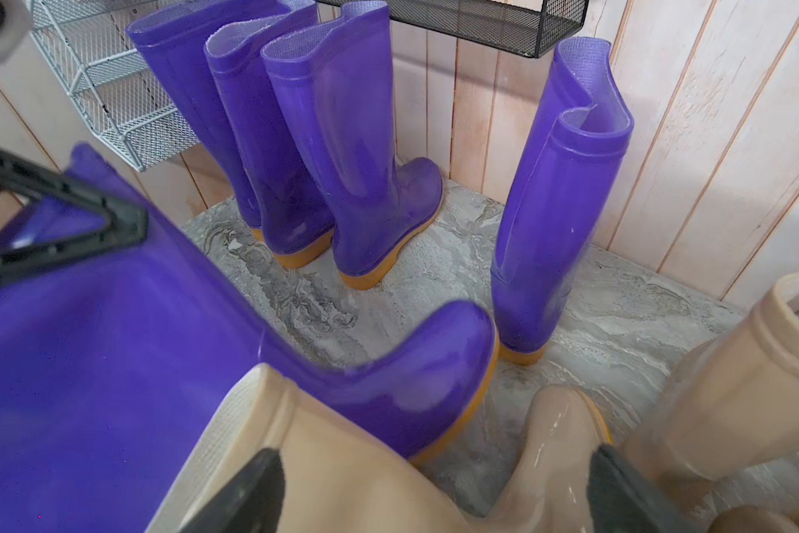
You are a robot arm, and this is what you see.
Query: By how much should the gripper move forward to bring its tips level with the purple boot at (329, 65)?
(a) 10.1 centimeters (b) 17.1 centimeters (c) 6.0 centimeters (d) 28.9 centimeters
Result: d
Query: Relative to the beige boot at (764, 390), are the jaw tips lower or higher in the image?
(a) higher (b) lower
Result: b
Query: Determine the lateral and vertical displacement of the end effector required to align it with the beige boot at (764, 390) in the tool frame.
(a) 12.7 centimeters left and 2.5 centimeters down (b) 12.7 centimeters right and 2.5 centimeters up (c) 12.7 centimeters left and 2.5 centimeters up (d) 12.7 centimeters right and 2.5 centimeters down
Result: d
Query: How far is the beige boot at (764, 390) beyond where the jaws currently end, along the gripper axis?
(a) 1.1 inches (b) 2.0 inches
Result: b
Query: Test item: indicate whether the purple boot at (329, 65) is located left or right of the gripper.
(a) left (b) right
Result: a
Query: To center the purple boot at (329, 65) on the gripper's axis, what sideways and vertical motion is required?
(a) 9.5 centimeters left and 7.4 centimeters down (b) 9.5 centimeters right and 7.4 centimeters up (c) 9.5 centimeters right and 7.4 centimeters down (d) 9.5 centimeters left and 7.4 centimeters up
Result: d
